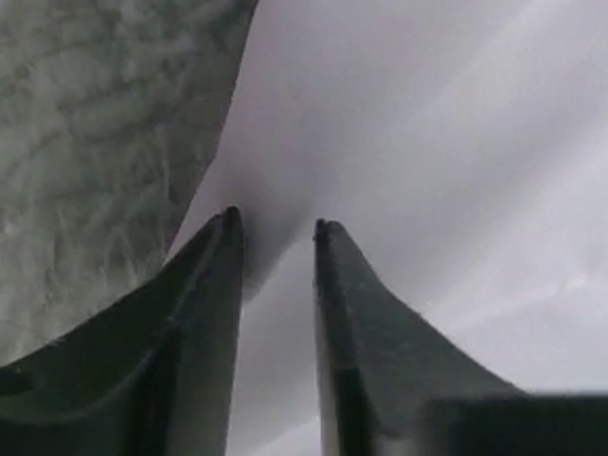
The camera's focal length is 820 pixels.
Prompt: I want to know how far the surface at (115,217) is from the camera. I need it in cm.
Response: 15.2 cm

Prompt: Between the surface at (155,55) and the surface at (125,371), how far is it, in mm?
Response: 73 mm

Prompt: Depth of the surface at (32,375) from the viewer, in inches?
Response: 3.1 in

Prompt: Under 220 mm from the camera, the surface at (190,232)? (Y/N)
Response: Y

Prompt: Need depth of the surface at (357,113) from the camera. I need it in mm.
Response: 153 mm

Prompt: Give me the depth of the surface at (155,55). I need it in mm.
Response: 139 mm

